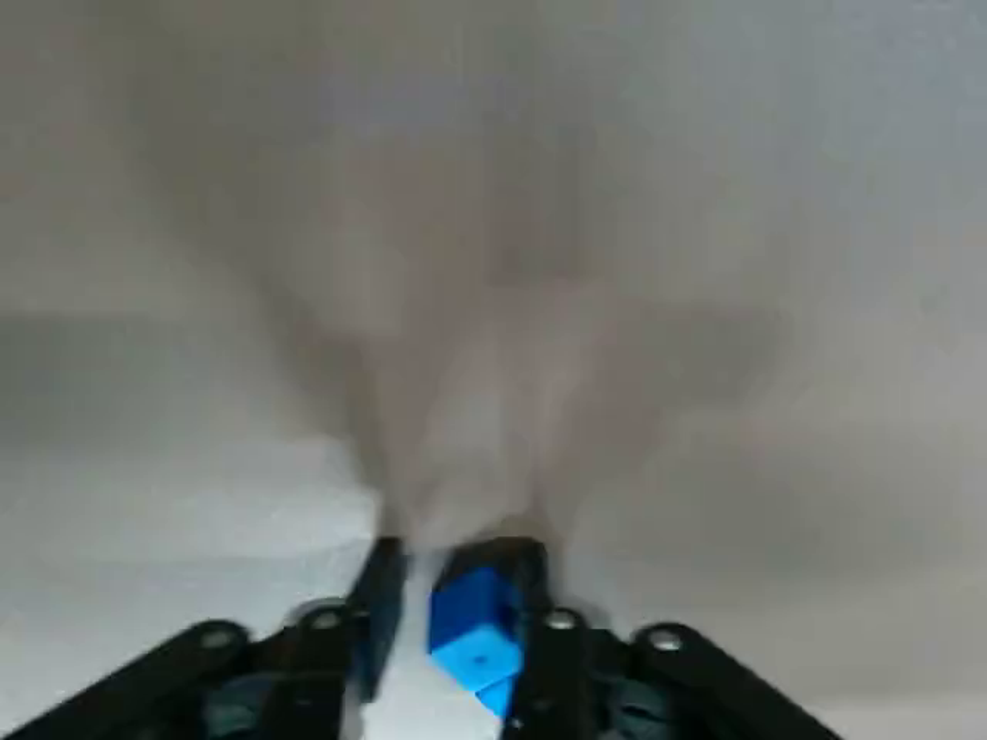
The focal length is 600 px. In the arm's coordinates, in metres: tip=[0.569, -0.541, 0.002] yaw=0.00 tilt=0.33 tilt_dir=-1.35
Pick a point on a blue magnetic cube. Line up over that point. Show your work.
Blue magnetic cube: at (475, 625)
Where the gripper would land: (464, 572)
Error right in the picture ~ 0.002 m
Error up in the picture ~ 0.005 m (as if seen from straight overhead; perspective puts the point's pixel below the landing spot)
Picture right, in the arm's axes = (cos(yaw), sin(yaw)) = (cos(0.00), sin(0.00)) = (1.000, 0.000)
Picture up, in the arm's axes = (-sin(yaw), cos(yaw)) = (0.000, 1.000)
Move = error right * picture right + error up * picture up = 0.002 * (1.000, 0.000) + 0.005 * (0.000, 1.000) = (0.002, 0.005) m
Goal = tip + move = (0.569, -0.541) + (0.002, 0.005) = (0.571, -0.536) m
Distance to move = sqrt(0.002**2 + 0.005**2) = 0.005 m
Lined up already (within 0.02 m)? 0.005 < 0.02, so yes
